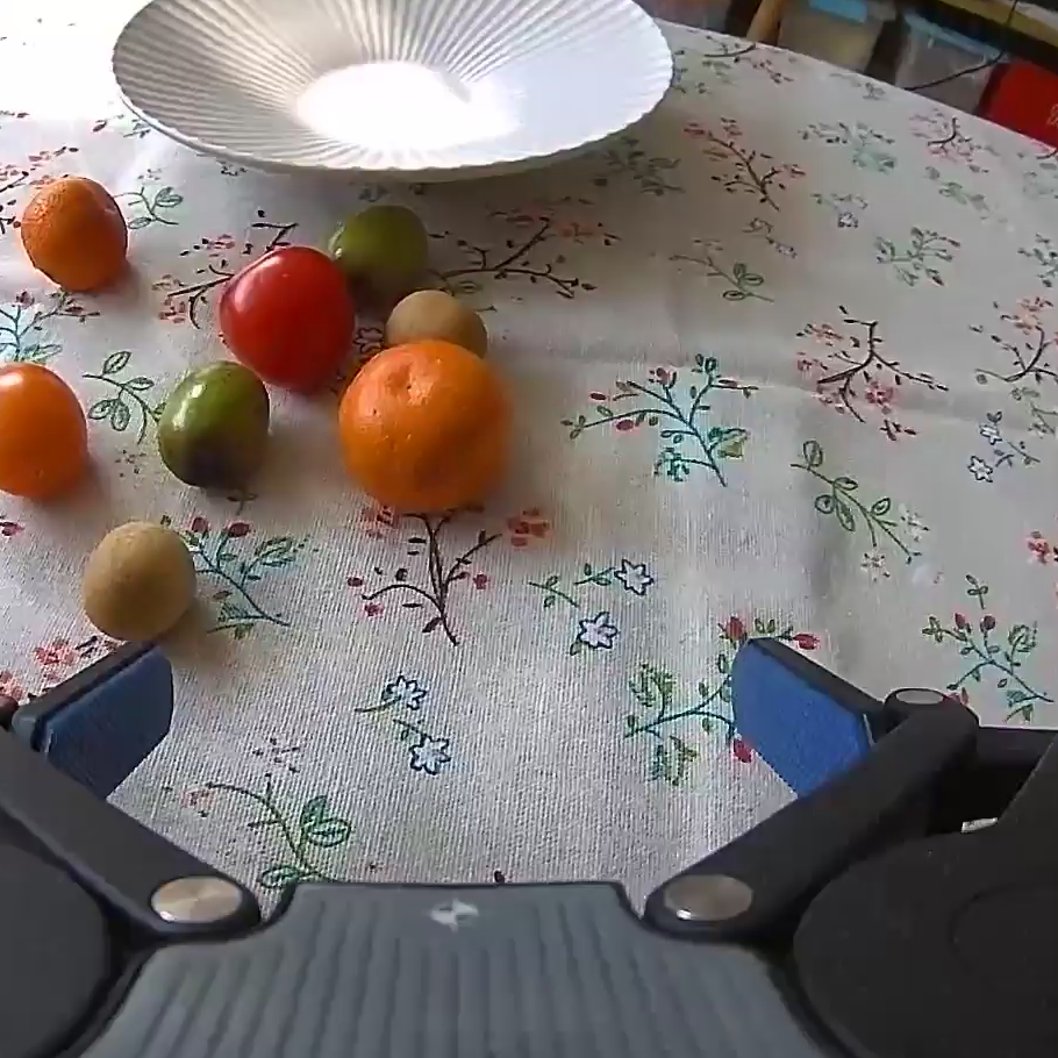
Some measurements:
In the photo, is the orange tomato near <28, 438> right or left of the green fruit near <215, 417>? left
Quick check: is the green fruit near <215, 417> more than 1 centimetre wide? yes
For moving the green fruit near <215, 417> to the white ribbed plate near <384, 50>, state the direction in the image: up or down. up
